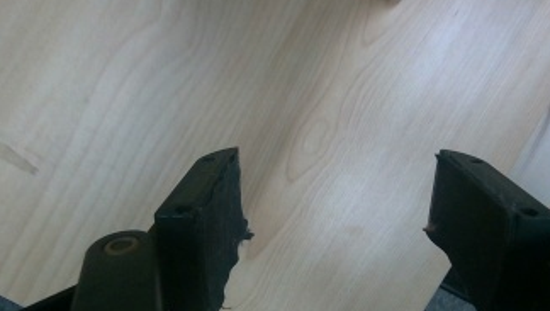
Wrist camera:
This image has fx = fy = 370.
I need to know: is the spot at pixel x=31, y=250 nearer the camera than the spot at pixel x=527, y=204 is? Yes or no?
=> No
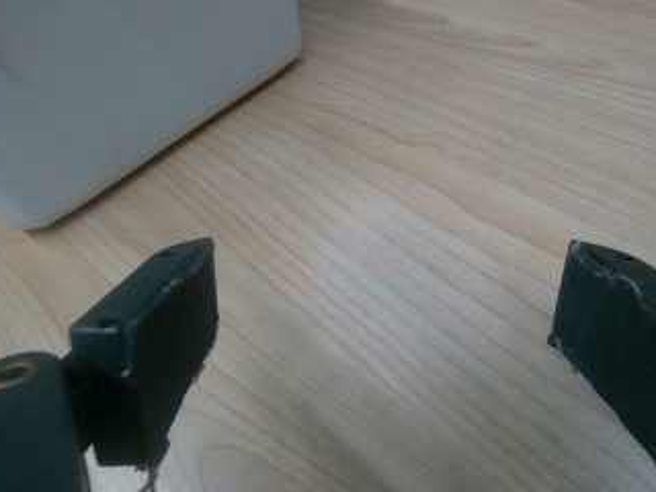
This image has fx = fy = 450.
I need to know: is the spot at pixel x=203, y=431 nearer the camera than the spot at pixel x=616, y=208 is? Yes or no?
=> Yes
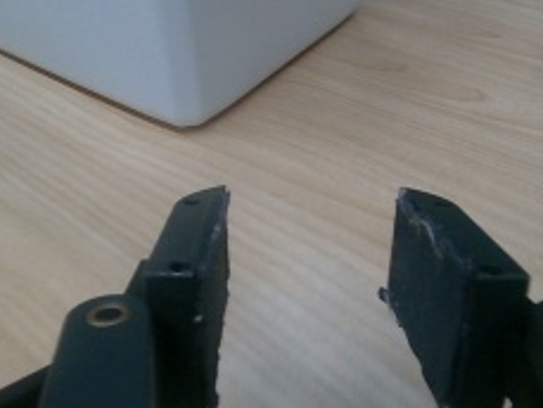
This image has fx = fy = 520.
I need to know: is the spot at pixel x=477, y=107 nearer the camera than the spot at pixel x=525, y=186 is? Yes or no?
=> No
